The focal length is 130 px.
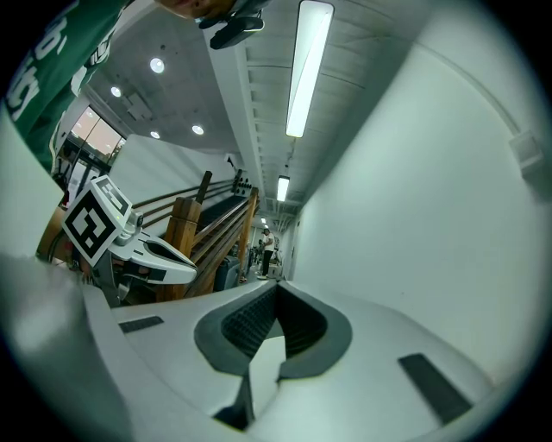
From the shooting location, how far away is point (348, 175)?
1.092 metres

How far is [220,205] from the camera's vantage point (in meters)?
3.875

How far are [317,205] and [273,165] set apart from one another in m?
1.150

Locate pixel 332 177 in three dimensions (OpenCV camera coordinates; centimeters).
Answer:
(66.4, -50.3, 149.9)

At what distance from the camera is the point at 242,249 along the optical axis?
8.992 feet

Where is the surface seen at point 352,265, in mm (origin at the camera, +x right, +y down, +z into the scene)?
(508, 327, 799)

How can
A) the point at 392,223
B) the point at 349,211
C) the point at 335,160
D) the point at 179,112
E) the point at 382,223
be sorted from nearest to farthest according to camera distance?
the point at 392,223 → the point at 382,223 → the point at 349,211 → the point at 335,160 → the point at 179,112

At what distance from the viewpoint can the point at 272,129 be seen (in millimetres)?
1555

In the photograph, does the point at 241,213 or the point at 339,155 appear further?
the point at 241,213

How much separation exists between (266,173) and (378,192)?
2.349 meters

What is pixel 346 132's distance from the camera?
1.180 m

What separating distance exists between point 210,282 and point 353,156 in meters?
2.297

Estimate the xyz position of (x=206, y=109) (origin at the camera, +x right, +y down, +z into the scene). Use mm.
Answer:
(-1579, -2383, 2126)

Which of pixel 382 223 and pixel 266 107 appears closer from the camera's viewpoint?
pixel 382 223

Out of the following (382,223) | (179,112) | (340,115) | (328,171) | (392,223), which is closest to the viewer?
(392,223)

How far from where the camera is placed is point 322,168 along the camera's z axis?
6.744ft

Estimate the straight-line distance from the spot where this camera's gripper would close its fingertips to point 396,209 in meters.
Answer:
0.708

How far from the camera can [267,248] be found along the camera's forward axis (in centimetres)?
367.4

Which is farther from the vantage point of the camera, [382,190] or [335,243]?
[335,243]

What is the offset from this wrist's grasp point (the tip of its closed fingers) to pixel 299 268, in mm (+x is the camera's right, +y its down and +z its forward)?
(416, 922, 2316)

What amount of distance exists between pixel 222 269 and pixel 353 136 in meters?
2.410

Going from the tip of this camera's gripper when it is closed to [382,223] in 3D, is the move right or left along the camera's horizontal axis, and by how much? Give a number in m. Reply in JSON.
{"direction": "right", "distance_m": 0.566}

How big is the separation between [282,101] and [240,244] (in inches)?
102.79

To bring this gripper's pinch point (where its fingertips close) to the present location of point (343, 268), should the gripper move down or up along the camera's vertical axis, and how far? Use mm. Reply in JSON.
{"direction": "down", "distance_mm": 332}

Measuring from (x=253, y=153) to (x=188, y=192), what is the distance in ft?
6.300

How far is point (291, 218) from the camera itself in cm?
415.8

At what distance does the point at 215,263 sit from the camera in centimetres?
170.5
